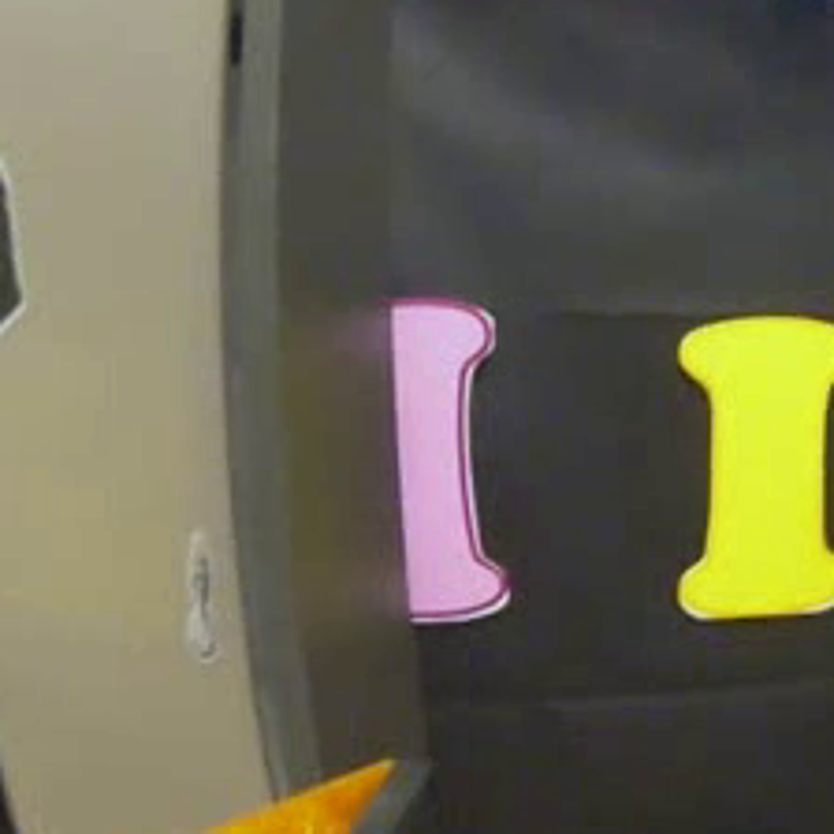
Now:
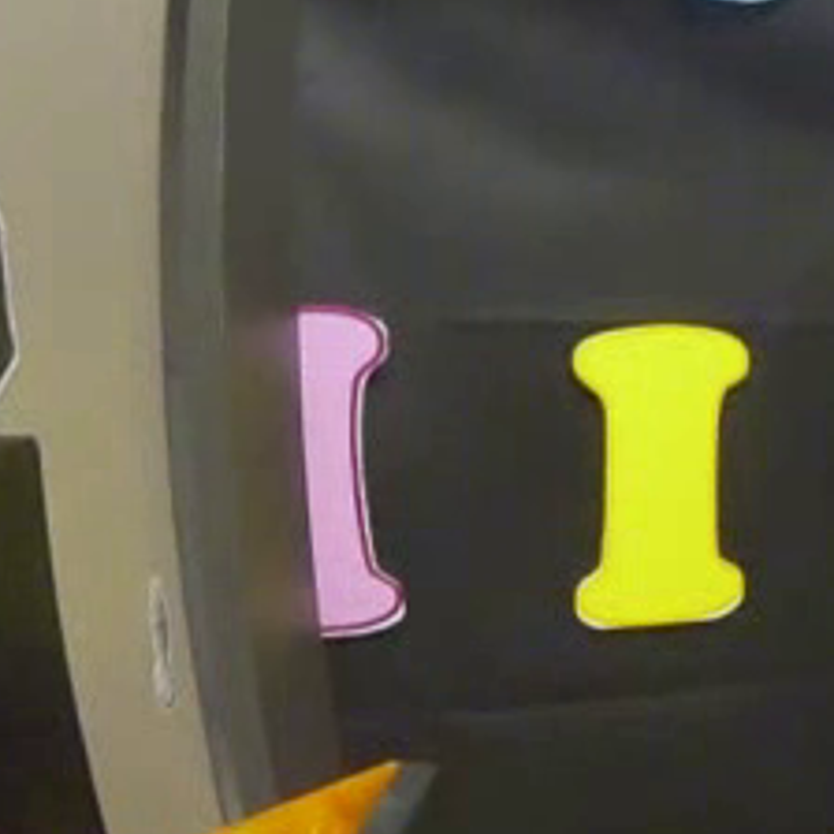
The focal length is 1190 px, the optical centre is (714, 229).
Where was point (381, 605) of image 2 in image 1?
[483, 592]
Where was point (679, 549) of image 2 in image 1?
[786, 540]
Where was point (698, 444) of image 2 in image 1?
[806, 436]
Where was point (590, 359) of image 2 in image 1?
[697, 351]
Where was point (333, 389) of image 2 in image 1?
[434, 379]
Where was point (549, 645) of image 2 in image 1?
[654, 635]
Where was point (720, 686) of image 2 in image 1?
[827, 678]
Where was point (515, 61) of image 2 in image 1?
[622, 57]
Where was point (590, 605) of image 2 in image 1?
[694, 595]
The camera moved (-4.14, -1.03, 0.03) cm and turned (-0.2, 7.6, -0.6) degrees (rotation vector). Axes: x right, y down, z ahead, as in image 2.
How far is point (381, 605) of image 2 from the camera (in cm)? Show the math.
In image 1: (483, 592)
Lens distortion: too large to triangulate
Estimated depth: about 94.3 cm
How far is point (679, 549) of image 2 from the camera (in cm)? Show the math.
In image 1: (786, 540)
Lens distortion: too large to triangulate
Estimated depth: about 103.5 cm
